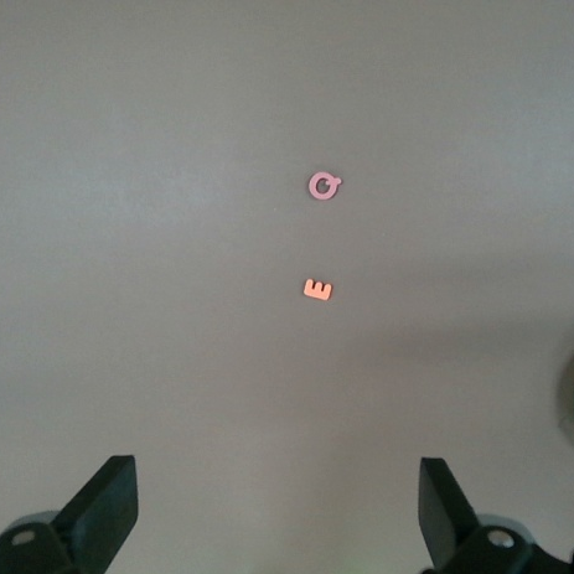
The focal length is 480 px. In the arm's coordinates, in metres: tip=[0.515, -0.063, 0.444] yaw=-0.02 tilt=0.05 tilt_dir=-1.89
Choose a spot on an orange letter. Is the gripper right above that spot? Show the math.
Orange letter: pixel (319, 289)
Going straight down, the gripper lands at: (305, 303)
Error right in the picture ≈ 0.018 m
Error up in the picture ≈ 0.019 m
Picture right, in the arm's axes = (cos(yaw), sin(yaw)) = (cos(-0.02), sin(-0.02)) = (1.000, -0.020)
Picture up, in the arm's axes = (-sin(yaw), cos(yaw)) = (0.020, 1.000)
Move = error right × picture right + error up × picture up = 0.018 × (1.000, -0.020) + 0.019 × (0.020, 1.000) = (0.018, 0.019) m
Target = tip + move = (0.515, -0.063) + (0.018, 0.019) = (0.533, -0.044) m
Length of the move = √(0.018² + 0.019²) = 0.026 m
Lined up (within 0.02 m)? 0.026 ≥ 0.02, so no
